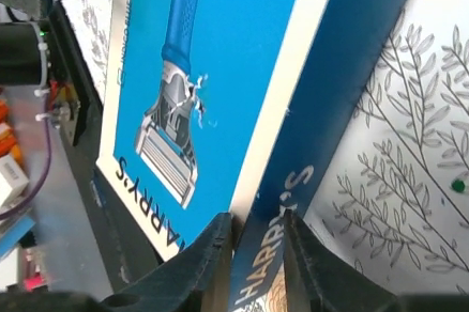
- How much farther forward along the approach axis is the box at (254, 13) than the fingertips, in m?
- ~0.030 meters
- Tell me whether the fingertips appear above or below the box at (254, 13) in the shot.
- below
